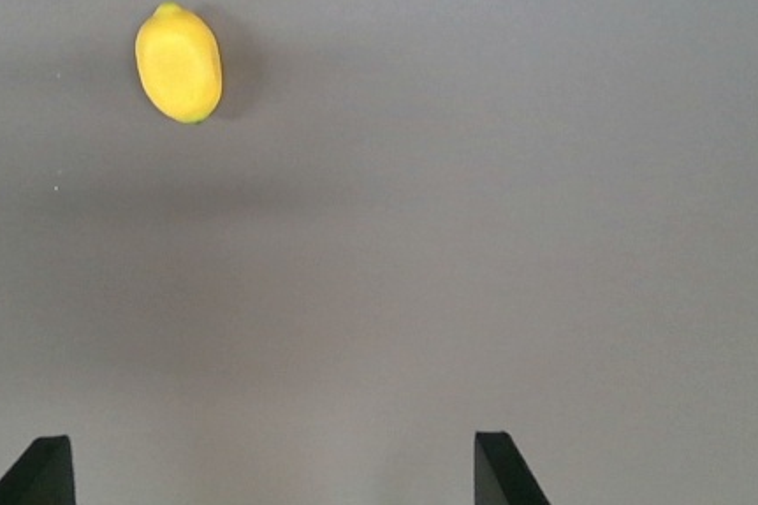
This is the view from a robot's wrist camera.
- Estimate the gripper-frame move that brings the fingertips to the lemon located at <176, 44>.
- 3.6 inches to the left, 5.2 inches up and 13.9 inches forward
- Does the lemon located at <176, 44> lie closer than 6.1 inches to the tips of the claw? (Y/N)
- N
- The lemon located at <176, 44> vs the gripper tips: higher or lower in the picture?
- higher
